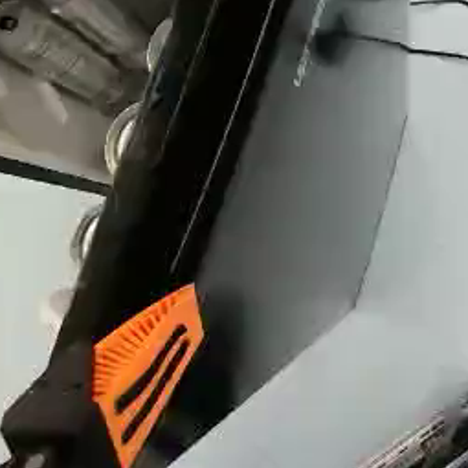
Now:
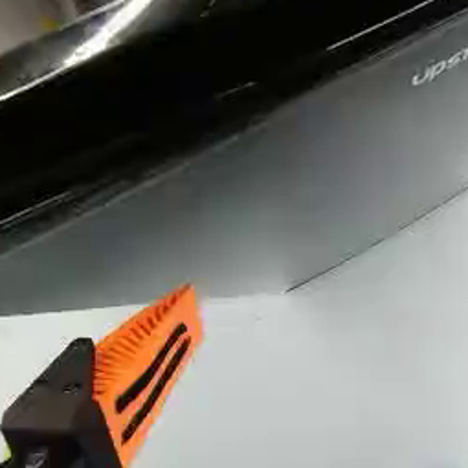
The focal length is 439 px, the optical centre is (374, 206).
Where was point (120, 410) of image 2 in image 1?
on the gripper
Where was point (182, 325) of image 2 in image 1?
on the gripper
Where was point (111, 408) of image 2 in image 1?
on the gripper
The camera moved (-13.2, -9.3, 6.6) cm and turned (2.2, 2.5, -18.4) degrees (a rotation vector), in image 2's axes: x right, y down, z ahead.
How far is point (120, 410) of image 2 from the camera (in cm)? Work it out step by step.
In image 1: it moves with the camera, so can't triangulate
Depth by eye ≈ 12.5 cm
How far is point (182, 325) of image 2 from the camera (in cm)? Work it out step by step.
In image 1: it moves with the camera, so can't triangulate
Depth by eye ≈ 16.5 cm
